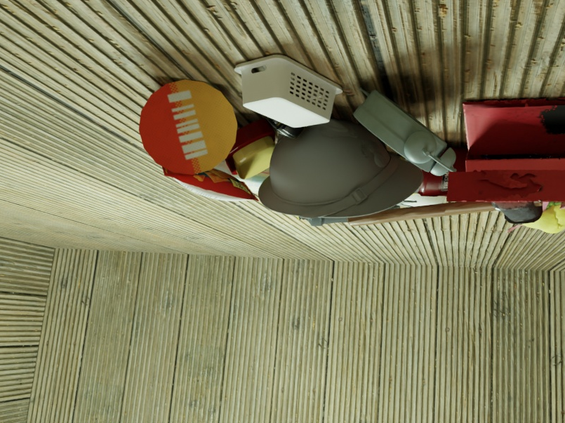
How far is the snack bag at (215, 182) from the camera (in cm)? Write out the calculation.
Opposite edges: (163, 173), (251, 192)
Actual size parallel to the image plane ≈ 14.0 cm
Size in pixels = √((251 − 163)² + (192 − 173)²) = 90 px
Focal length ≈ 640 px
Distance from the camera = focal length × actual size ÷ size in pixels = 640 × 14.0 ÷ 90 = 99.6 cm
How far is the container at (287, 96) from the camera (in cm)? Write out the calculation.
Opposite edges: (234, 68), (332, 111)
Actual size parallel to the image plane ≈ 13.4 cm
Size in pixels = √((332 − 234)² + (111 − 68)²) = 107 px
Distance from the camera = focal length × actual size ÷ size in pixels = 640 × 13.4 ÷ 107 = 80.1 cm
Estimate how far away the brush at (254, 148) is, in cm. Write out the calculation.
Opposite edges: (265, 119), (241, 178)
Actual size parallel to the image plane ≈ 10.4 cm
Size in pixels = √((265 − 241)² + (178 − 119)²) = 64 px
Distance from the camera = focal length × actual size ÷ size in pixels = 640 × 10.4 ÷ 64 = 104.0 cm
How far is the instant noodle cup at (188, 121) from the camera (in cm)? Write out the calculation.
Opposite edges: (139, 127), (237, 127)
Actual size parallel to the image plane ≈ 13.7 cm
Size in pixels = 237 − 139 = 98 px
Distance from the camera = focal length × actual size ÷ size in pixels = 640 × 13.7 ÷ 98 = 89.5 cm
